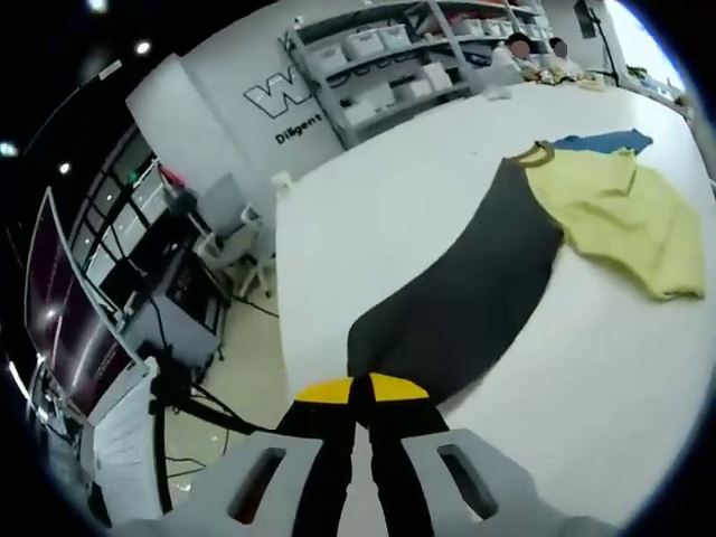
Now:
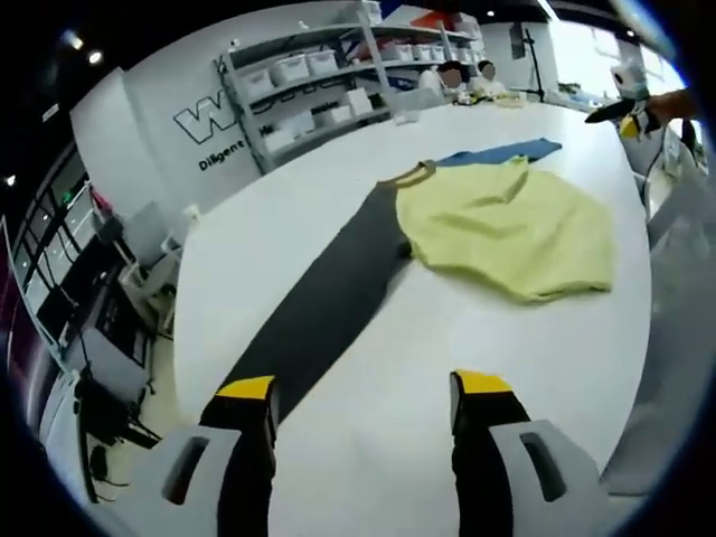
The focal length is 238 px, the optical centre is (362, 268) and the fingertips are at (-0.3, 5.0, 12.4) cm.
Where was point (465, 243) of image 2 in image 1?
[604, 233]
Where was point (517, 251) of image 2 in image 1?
[645, 247]
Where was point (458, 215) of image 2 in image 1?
[593, 204]
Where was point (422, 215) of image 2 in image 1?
[561, 199]
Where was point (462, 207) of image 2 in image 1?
[594, 196]
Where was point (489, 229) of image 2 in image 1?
[620, 221]
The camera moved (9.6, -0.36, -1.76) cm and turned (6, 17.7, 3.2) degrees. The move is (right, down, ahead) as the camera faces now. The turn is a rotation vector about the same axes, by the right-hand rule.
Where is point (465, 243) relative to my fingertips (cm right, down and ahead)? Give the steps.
Match in image 1: (604, 233)
Lens distortion: too large to triangulate
Estimated depth ≈ 26.1 cm
Right of the camera ≈ 12.2 cm
Down from the camera ≈ -2.9 cm
From the fingertips = (right, down, depth) - fingertips = (12.2, -2.9, 26.1) - (-0.3, 5.0, 12.4) = (12.5, -7.9, 13.7) cm
Is that point where the fingertips would close? no
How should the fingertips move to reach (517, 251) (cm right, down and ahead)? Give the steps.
Match in image 1: (645, 247)
Lens distortion: too large to triangulate
Estimated depth ≈ 22.8 cm
Right of the camera ≈ 17.5 cm
Down from the camera ≈ -1.9 cm
From the fingertips = (right, down, depth) - fingertips = (17.5, -1.9, 22.8) - (-0.3, 5.0, 12.4) = (17.8, -6.9, 10.4) cm
Is that point where the fingertips would close? no
